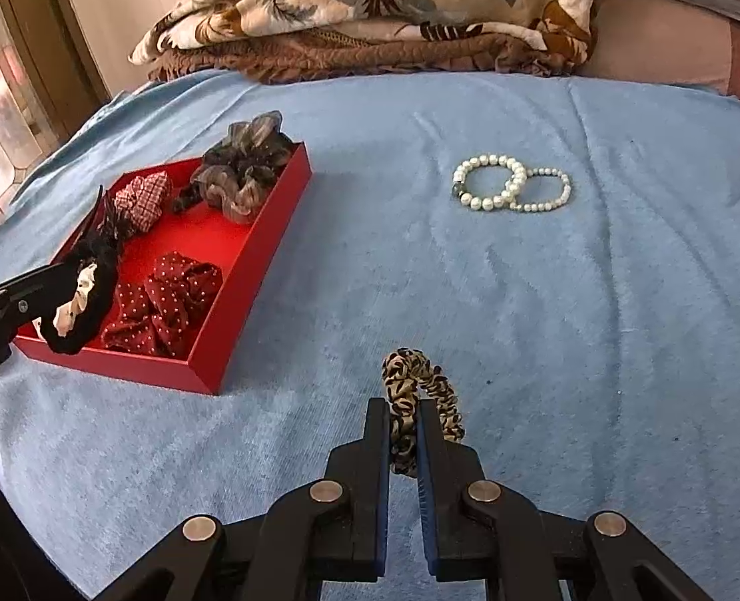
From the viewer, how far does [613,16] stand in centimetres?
41.0

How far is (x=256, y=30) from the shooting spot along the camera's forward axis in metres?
0.537

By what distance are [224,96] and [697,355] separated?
706 mm

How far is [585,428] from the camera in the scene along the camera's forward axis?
0.591 feet

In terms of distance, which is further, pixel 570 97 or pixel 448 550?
pixel 570 97

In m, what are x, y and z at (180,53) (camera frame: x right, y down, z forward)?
(-0.408, -0.517, 0.681)

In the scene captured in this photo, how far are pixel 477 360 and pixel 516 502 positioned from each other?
0.157m

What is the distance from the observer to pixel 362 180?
0.358m

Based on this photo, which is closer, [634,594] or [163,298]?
[634,594]

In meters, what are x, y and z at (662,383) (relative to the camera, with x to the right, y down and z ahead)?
(0.163, 0.047, 0.183)

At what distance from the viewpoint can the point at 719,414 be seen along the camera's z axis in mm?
160

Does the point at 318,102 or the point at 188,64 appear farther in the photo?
the point at 188,64

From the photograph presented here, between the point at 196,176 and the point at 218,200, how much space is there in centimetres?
3.0

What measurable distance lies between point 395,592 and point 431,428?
0.358ft

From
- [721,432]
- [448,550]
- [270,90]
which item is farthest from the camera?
[270,90]

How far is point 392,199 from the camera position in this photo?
0.332 meters

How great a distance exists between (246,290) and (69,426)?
0.573 ft

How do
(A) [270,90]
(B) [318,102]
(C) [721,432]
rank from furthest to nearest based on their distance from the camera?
(A) [270,90], (B) [318,102], (C) [721,432]

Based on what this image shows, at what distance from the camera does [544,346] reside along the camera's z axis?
0.715 ft

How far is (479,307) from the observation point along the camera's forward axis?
24.5 centimetres

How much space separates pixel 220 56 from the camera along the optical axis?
655 mm

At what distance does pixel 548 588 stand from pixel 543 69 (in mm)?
614

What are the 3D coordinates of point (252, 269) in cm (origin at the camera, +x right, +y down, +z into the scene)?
(-8.2, -2.1, 27.8)
